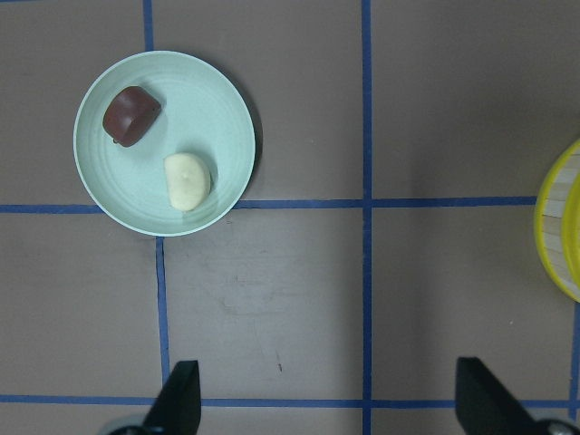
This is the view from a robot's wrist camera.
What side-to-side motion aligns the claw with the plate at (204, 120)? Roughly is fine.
4 in to the left

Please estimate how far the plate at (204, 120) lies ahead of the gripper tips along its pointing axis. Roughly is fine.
Roughly 13 in

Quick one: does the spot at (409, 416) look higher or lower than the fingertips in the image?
Lower

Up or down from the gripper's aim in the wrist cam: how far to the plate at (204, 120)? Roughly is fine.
5 in up

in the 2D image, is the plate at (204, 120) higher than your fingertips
Yes

